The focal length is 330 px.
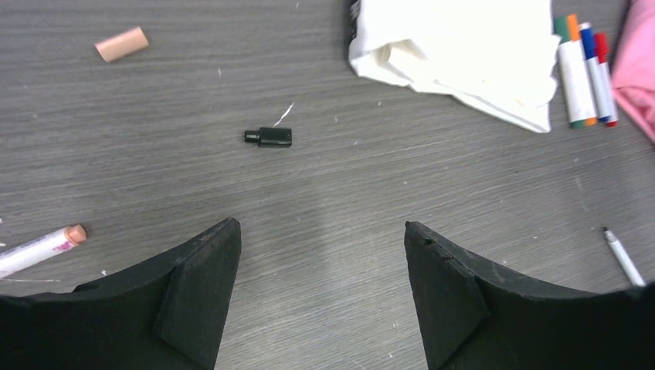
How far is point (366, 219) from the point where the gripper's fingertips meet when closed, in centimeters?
12.0

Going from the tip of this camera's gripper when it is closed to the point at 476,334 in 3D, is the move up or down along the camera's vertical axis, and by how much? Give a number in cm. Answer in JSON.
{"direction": "down", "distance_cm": 1.8}

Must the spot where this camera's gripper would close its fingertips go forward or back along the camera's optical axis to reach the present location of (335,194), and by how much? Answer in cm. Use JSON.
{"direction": "forward", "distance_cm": 11.0}

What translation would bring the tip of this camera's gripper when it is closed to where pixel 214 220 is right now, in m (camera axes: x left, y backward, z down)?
(0.075, -0.081, 0.005)

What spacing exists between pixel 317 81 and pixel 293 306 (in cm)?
17.3

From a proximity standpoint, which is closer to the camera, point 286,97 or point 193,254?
point 193,254

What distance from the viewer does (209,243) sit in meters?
0.112

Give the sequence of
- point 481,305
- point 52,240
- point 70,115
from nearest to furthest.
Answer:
point 481,305
point 52,240
point 70,115

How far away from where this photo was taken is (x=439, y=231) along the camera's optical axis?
0.932 ft

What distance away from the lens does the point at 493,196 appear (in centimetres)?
30.6

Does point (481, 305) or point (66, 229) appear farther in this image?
point (66, 229)

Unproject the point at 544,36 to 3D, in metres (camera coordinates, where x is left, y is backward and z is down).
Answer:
(-0.212, -0.322, -0.147)

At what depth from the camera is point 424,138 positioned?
29.1cm

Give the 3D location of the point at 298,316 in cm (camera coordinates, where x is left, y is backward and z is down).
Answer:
(2.1, -23.9, 9.3)

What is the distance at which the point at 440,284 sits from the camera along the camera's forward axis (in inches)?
4.03

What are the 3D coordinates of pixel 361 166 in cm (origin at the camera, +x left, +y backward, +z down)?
(-2.7, -26.9, -1.6)

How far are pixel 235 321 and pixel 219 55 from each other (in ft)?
0.627

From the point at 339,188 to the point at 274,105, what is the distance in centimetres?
8.0

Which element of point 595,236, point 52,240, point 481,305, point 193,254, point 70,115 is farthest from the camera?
point 595,236

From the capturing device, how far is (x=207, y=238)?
118 mm

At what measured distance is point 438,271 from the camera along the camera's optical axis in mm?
104

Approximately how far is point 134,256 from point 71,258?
34 mm

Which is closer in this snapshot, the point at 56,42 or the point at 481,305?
the point at 481,305

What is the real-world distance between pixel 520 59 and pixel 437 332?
0.288 m

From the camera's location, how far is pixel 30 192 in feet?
0.655

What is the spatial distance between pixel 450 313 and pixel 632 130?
43.7cm

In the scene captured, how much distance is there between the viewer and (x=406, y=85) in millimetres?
289
